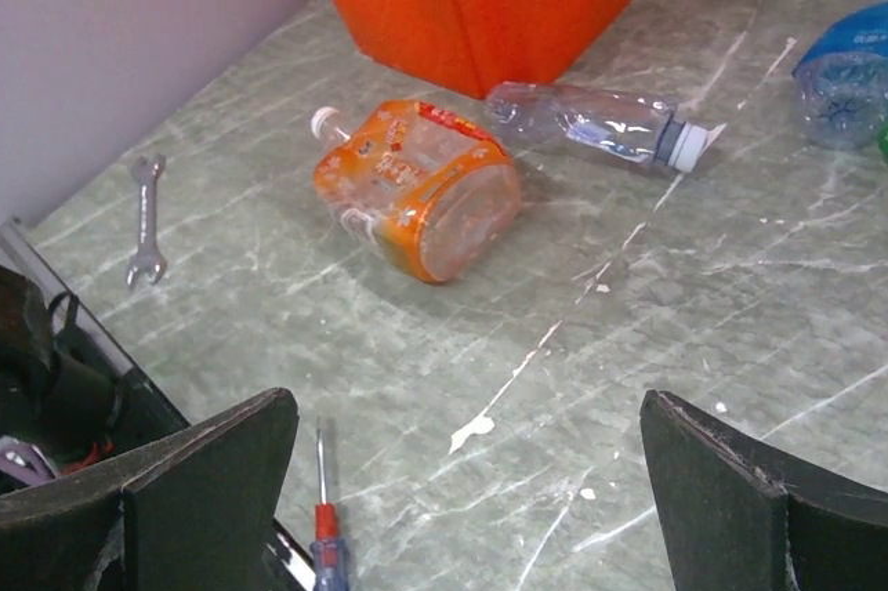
Q: From the camera's view, is it false that the bottle at x=417, y=185 is to the right of the gripper?
A: yes
Q: If you had to nudge the bottle at x=417, y=185 out of the gripper's reach, which direction, right or left, in the camera frame would you nudge it?
A: left
